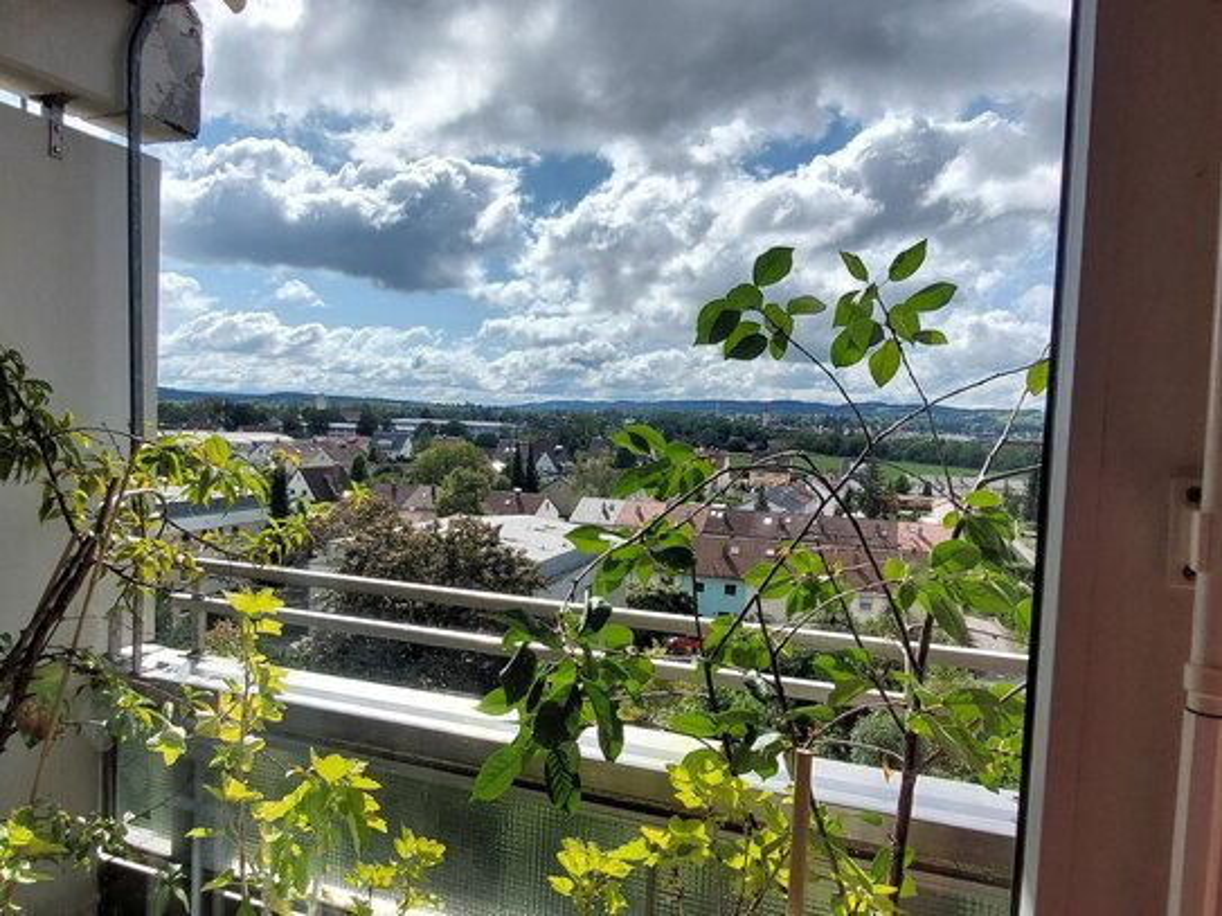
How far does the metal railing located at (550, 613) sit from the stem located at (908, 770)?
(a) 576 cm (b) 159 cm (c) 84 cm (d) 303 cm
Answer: c
